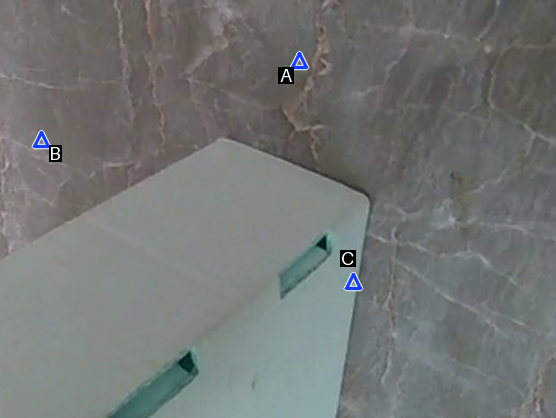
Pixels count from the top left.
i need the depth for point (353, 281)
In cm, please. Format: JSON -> {"estimate_cm": 16.1}
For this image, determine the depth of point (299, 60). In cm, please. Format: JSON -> {"estimate_cm": 15.1}
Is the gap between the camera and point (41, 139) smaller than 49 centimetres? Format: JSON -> {"estimate": true}
